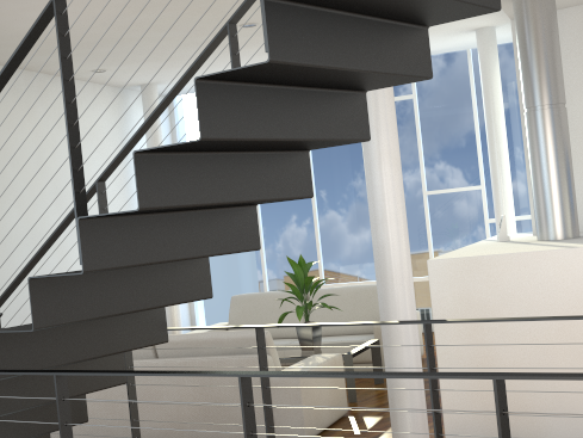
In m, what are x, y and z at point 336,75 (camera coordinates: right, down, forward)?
(0.13, -0.41, 3.10)

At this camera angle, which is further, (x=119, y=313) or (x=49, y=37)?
(x=49, y=37)

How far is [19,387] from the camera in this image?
3.79 m

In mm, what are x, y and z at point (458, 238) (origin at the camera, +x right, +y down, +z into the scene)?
(1440, 167, 9420)

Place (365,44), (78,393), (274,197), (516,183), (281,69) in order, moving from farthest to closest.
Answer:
1. (516,183)
2. (78,393)
3. (274,197)
4. (365,44)
5. (281,69)

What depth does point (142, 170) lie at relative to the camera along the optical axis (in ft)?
9.80

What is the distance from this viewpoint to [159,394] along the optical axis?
5.38 metres

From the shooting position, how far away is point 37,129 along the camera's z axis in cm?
775

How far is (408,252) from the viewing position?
4.37 m

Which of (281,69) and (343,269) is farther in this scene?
(343,269)

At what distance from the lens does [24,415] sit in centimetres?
411

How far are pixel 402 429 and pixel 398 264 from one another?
67 cm

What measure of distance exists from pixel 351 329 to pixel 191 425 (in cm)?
262

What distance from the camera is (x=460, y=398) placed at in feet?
16.3

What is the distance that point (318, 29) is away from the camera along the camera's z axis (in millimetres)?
2901

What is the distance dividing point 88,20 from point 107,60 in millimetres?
1446

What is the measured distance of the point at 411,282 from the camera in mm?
4376

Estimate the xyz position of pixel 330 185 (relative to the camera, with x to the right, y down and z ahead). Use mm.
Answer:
(351, -304, 9739)

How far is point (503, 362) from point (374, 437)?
75 cm

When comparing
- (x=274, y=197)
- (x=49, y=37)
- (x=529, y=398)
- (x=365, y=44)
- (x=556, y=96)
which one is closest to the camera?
(x=365, y=44)

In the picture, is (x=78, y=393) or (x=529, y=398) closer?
(x=78, y=393)

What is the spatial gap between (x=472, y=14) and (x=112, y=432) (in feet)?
10.3

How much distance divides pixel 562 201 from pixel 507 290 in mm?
1118
